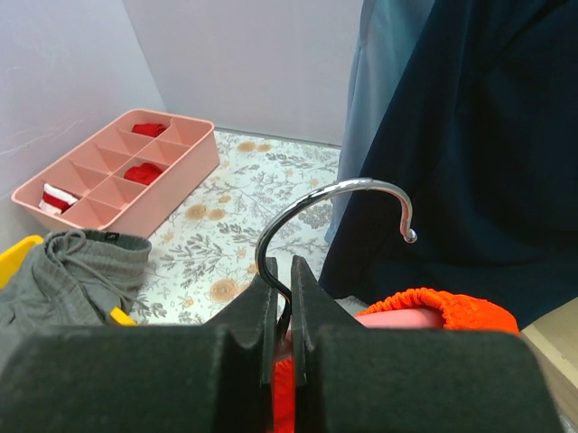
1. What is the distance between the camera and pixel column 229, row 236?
Around 58.4 cm.
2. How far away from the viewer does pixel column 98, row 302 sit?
Around 44.3 cm.
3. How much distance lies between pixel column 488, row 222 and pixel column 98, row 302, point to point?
Around 45.6 cm.
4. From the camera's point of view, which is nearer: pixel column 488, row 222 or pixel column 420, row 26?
Pixel column 420, row 26.
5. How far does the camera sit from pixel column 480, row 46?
Around 22.3 cm.
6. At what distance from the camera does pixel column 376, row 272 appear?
Around 39.5 cm.
